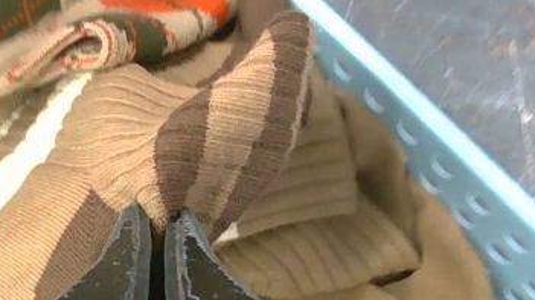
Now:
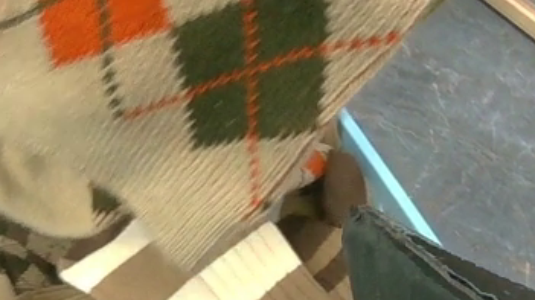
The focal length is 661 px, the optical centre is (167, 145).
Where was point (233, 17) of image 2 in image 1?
moved
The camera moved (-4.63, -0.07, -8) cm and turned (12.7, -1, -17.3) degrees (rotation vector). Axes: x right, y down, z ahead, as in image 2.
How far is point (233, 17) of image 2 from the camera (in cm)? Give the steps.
Same point in image 1: it moved, so can't triangulate
Depth by eye: about 12.0 cm
